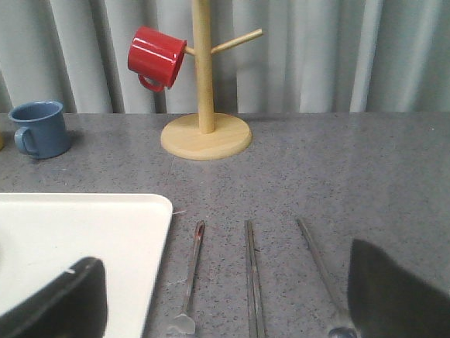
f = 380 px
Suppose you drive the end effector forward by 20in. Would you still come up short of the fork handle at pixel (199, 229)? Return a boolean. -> false
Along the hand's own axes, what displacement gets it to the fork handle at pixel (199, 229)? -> 1.3in left, 5.6in down, 11.6in forward
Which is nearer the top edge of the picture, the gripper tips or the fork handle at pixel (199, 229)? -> the fork handle at pixel (199, 229)
